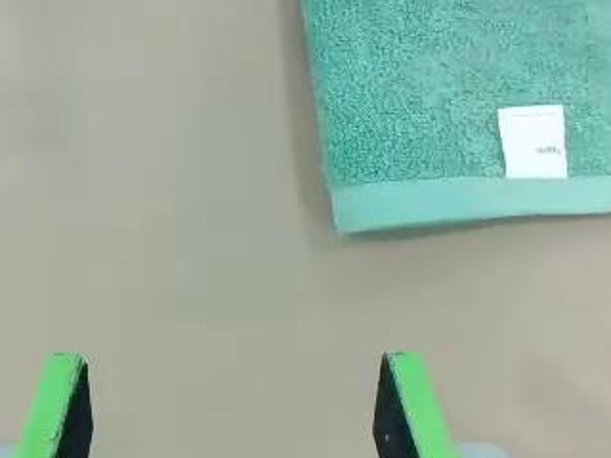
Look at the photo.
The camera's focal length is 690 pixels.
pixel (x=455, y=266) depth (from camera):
308 millimetres.
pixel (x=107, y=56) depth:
316 millimetres.
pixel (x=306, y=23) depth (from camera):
308 millimetres.
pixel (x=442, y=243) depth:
309 millimetres.
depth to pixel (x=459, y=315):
308 millimetres.
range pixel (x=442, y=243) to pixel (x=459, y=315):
34 millimetres.
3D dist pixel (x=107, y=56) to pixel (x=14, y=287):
122 millimetres.
